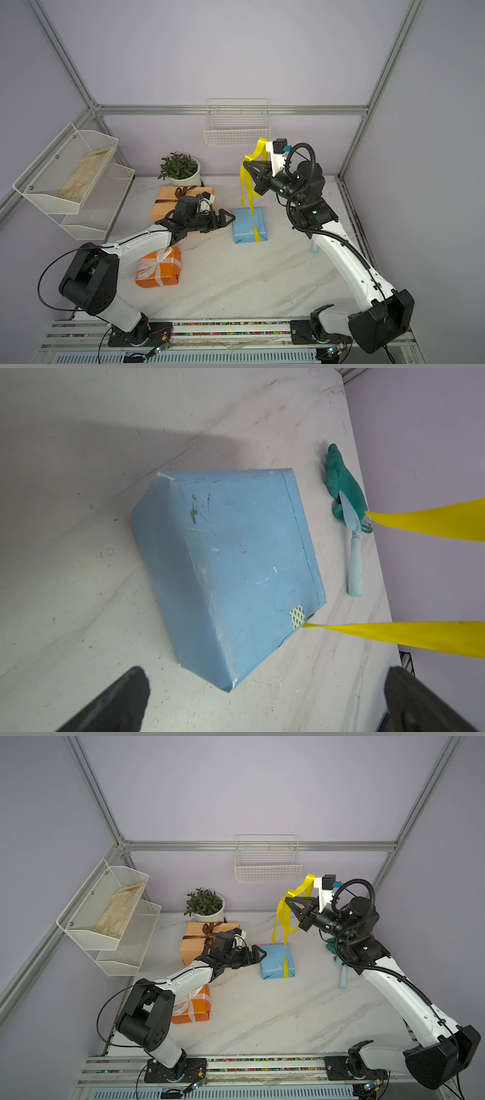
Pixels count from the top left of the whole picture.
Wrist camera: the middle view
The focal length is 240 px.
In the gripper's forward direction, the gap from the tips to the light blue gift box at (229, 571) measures 7.6 cm.
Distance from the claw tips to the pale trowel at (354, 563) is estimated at 38.9 cm.
